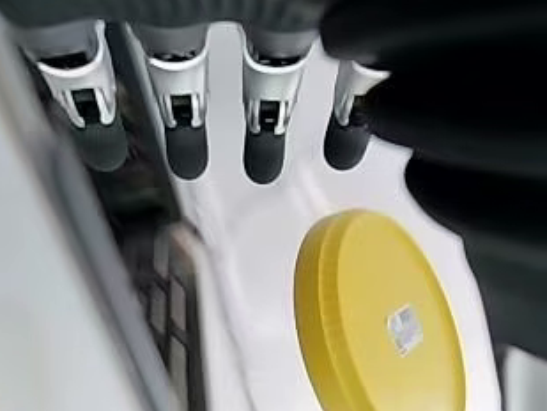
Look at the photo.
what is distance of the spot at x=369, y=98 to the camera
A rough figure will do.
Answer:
It's roughly 7cm from the lens.
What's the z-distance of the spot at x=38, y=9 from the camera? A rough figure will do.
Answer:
Depth: 8cm.
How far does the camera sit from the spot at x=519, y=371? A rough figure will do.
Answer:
Depth: 7cm.
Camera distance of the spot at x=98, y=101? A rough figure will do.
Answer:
Maybe 14cm.
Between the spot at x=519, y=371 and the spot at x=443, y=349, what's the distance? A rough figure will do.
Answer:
My estimate is 37cm.
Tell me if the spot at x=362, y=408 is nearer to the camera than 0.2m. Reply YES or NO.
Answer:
NO.
